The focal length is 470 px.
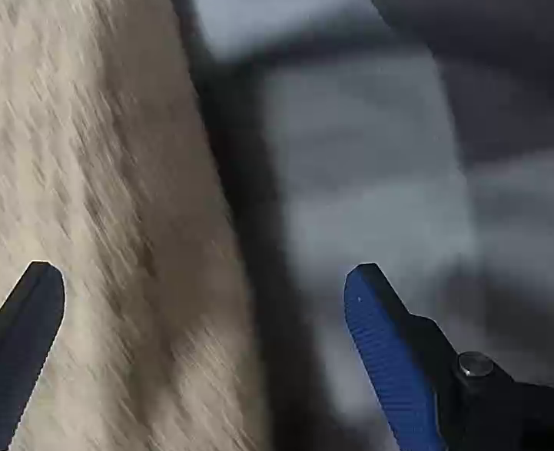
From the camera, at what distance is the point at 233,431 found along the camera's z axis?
0.147m

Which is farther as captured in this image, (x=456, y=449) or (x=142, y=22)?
(x=142, y=22)

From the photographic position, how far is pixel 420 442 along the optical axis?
0.257 feet

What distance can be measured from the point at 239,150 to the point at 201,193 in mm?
20

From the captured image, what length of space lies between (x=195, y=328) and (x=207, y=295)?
0.012 meters

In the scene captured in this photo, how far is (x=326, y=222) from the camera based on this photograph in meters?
0.152

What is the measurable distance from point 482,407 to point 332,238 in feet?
0.278

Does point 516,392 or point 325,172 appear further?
point 325,172

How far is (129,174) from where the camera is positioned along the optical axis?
0.476 feet

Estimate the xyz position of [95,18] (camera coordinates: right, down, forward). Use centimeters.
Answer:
(-6.0, -6.9, 14.0)

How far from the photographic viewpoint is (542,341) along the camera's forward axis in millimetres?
132

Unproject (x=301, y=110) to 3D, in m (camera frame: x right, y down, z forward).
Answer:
(0.008, -0.036, 0.147)

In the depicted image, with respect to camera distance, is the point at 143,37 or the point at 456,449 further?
the point at 143,37

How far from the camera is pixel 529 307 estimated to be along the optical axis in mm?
134

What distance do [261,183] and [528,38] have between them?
9.6cm

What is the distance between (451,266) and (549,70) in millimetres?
66

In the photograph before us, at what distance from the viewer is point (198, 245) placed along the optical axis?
0.149 metres

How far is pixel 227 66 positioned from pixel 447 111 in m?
0.073

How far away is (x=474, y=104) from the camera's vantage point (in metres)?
0.131

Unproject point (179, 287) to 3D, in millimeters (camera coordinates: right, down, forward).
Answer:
(-31, 20, 149)

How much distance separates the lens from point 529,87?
122mm
